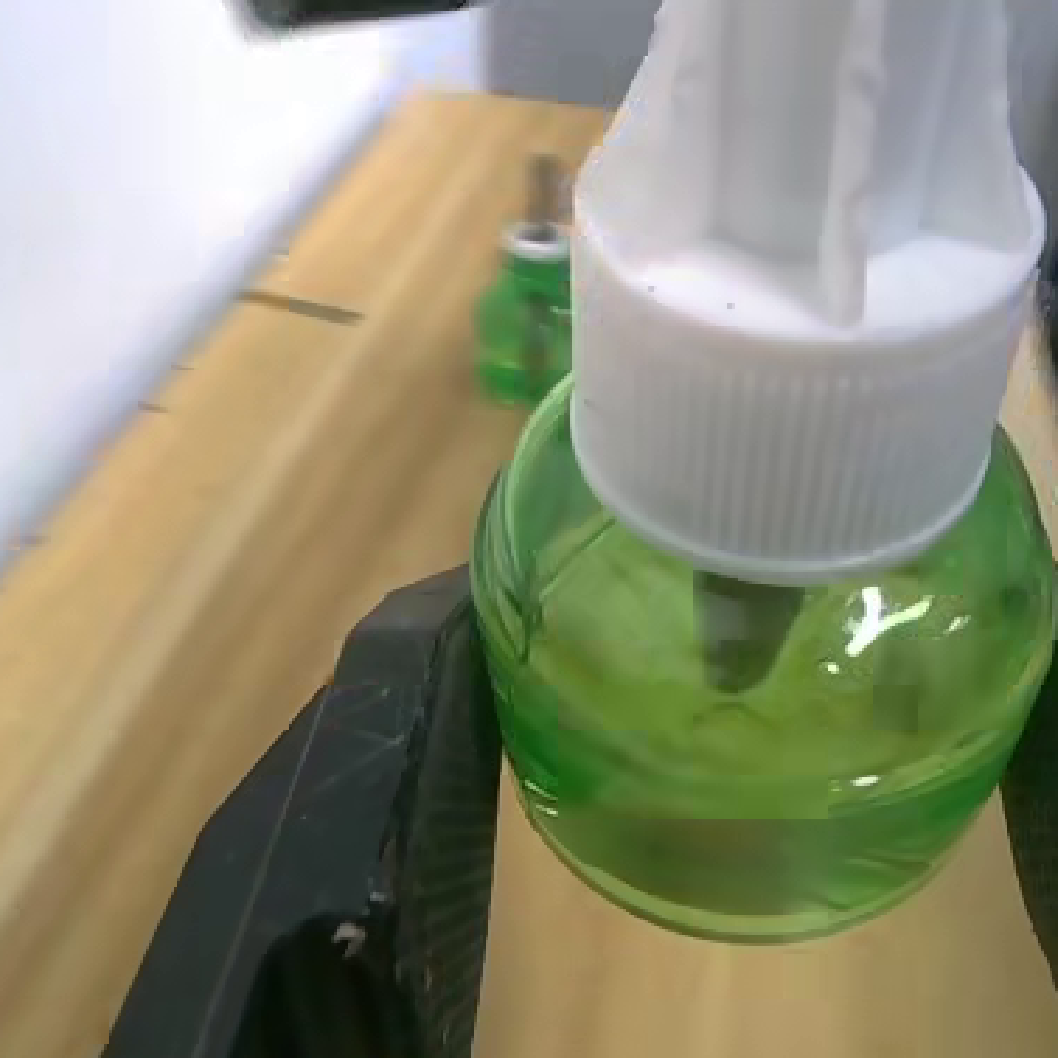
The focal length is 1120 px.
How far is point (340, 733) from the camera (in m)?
0.067
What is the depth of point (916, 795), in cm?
7.4
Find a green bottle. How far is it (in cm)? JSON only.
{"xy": [770, 601], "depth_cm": 6.6}
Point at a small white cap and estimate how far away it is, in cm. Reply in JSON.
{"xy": [806, 209], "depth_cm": 5.6}
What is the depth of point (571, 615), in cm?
7.0
